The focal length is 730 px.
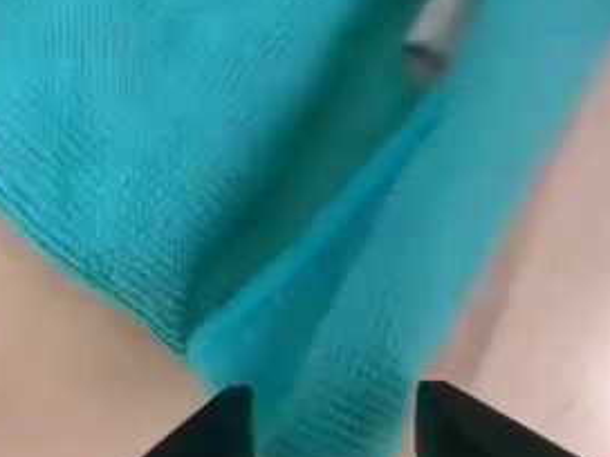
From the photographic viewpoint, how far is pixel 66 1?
0.13m

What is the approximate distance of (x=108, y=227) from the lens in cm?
12.9

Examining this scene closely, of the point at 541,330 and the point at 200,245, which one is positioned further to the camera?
the point at 541,330

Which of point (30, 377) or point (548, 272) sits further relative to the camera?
point (548, 272)

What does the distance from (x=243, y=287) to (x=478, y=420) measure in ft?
0.18

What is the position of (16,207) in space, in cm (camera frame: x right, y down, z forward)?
(-5.0, -0.4, 12.4)

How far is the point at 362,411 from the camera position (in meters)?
0.13

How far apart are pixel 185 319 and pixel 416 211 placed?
4.9 cm

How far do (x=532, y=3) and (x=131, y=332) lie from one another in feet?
0.34

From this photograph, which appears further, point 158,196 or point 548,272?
point 548,272

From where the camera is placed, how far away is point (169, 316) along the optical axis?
0.13 meters

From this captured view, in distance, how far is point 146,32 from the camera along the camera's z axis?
135 mm

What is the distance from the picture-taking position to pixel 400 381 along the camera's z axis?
13.7cm

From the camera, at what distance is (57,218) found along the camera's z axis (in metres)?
0.13

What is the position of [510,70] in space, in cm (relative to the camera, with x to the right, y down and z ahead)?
(4.1, -3.2, 15.2)

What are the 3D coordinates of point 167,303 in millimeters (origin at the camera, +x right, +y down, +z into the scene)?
(-25, 14, 131)

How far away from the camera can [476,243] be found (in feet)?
0.50

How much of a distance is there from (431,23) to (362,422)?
0.08m

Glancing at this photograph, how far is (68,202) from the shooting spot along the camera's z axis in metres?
0.13

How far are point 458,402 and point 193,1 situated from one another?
8.8cm

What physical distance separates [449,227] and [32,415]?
0.09 meters
